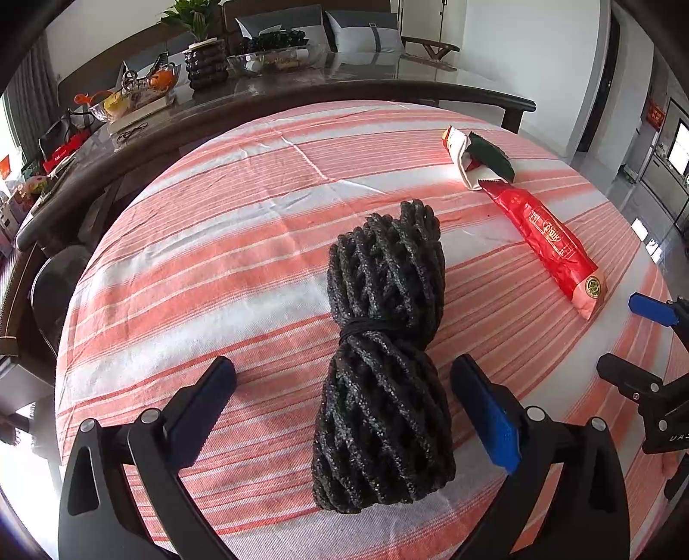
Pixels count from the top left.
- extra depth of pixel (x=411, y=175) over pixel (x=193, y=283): 0.07 metres
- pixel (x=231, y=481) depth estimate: 0.08 metres
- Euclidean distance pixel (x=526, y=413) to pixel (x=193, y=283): 0.17 metres
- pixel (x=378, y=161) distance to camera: 0.22 metres
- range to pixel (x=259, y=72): 0.42 metres
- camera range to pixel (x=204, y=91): 0.40 metres
